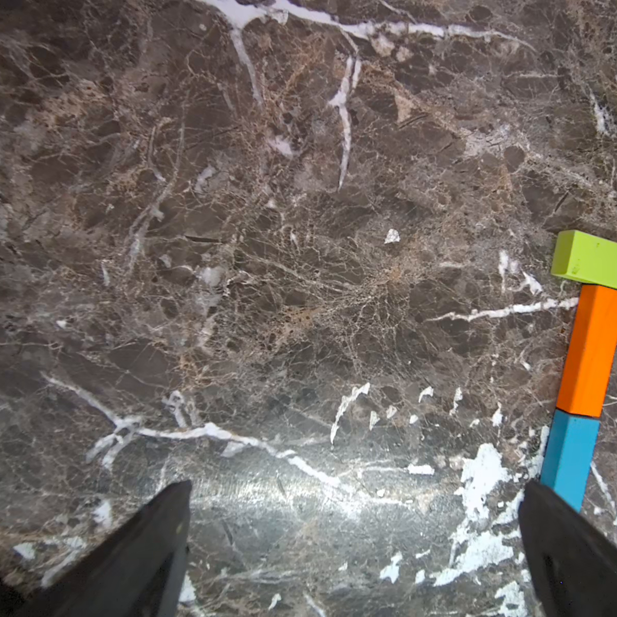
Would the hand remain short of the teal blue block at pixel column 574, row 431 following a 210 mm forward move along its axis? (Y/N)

N

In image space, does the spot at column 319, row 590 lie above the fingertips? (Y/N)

N

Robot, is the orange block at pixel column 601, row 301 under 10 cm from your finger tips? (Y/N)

N

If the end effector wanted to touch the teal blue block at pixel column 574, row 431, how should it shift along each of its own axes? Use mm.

Right: 161 mm; down: 103 mm; forward: 127 mm

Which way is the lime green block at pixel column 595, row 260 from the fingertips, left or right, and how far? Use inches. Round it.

Right: 7 in

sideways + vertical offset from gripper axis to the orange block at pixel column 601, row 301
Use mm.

Right: 178 mm; down: 20 mm

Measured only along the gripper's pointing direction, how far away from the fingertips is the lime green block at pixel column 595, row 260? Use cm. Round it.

Around 17 cm

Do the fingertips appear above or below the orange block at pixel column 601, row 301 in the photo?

Below

